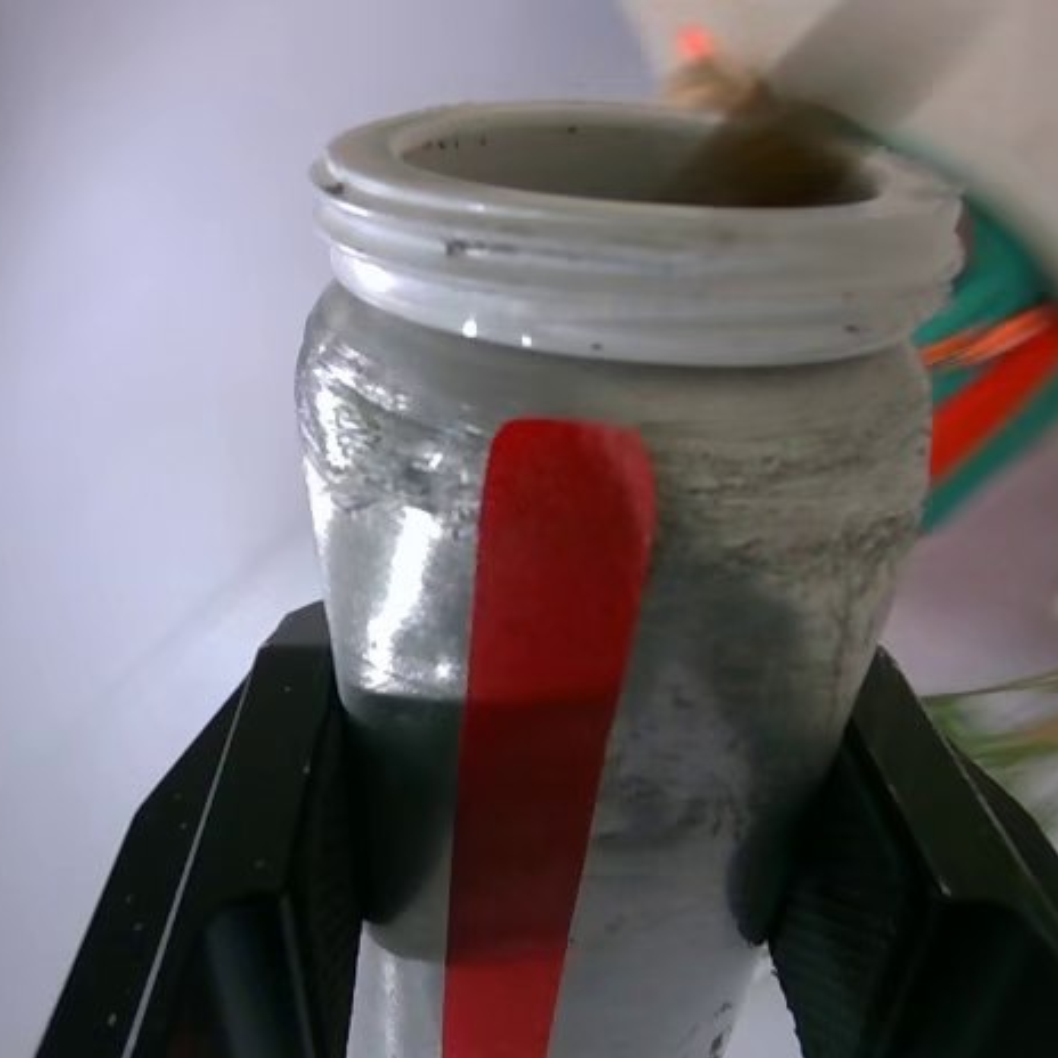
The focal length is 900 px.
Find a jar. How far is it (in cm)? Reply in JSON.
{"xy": [723, 573], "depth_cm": 5.7}
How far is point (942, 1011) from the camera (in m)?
0.062
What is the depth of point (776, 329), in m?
0.055
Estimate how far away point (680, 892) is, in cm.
7.0
